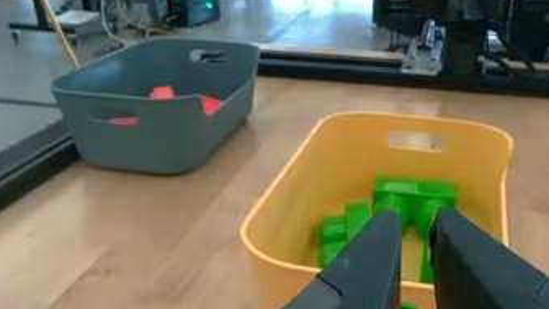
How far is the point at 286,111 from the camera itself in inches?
25.51

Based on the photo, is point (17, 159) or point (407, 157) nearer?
point (407, 157)

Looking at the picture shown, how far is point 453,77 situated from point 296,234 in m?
0.44

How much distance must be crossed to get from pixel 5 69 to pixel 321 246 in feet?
12.66

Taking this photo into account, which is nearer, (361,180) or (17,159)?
(361,180)

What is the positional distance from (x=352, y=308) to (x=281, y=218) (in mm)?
267

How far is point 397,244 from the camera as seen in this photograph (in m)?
0.09

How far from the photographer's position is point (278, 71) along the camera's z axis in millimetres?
774

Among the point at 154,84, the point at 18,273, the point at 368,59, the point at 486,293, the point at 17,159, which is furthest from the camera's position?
the point at 368,59

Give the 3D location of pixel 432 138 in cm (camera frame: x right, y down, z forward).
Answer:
(12.8, -1.3, 41.5)

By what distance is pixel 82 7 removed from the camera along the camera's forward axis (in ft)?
15.23

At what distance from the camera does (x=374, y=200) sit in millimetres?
397

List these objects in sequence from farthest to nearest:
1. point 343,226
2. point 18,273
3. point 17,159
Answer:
1. point 17,159
2. point 18,273
3. point 343,226

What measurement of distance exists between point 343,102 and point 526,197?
0.29 m

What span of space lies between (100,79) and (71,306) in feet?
0.93

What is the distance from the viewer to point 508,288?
0.07 meters

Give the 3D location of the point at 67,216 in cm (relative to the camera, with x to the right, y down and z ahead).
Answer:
(-16.1, 4.9, 45.5)

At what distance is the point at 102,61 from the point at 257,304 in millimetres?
343

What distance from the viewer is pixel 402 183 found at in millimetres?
399

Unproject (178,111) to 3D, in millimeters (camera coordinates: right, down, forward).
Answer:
(-78, -36, 470)

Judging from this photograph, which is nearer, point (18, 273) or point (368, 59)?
point (18, 273)

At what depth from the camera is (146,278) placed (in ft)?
1.23

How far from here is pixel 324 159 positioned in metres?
0.40
